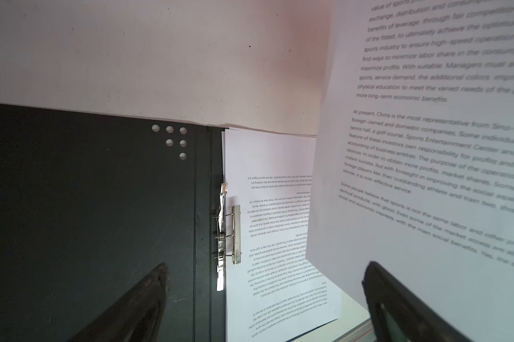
> Relative to the gripper, is the folder seen at (x=91, y=205) on the left?
[A] No
[B] Yes
[B] Yes
> Up or down, and how much, to bring the fingers in line with the upright sheet seen at (x=437, y=151) in the wrist camera picture?
[A] down 3.5 centimetres
[B] up 3.5 centimetres
[B] up 3.5 centimetres
> The gripper needs to line up with the flat sheets seen at (x=275, y=223); what side-to-side move does that take?
Right 1.8 centimetres
> Left or right of the claw is the upright sheet seen at (x=437, y=151)?
[A] left
[B] right
[B] right
> How far forward, along the gripper's axis, is the flat sheets seen at (x=275, y=223) from the tips of the jaws?
[A] 4.3 centimetres
[B] 17.1 centimetres
[C] 8.5 centimetres
[D] 2.1 centimetres
[B] 17.1 centimetres
